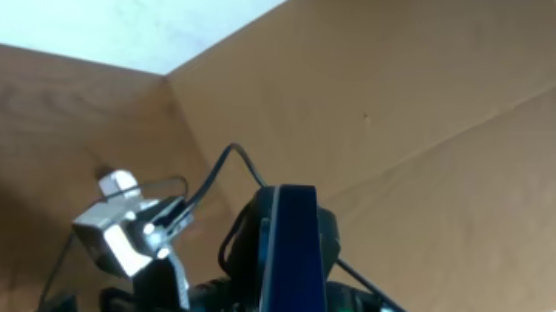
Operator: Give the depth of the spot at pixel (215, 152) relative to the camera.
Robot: about 114.1 cm
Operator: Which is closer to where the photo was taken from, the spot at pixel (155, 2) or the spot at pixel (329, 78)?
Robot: the spot at pixel (155, 2)
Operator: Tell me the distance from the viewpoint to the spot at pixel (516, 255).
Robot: about 97.0 cm
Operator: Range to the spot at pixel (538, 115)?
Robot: about 94.5 cm
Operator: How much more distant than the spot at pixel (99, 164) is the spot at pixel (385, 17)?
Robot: about 25.7 cm
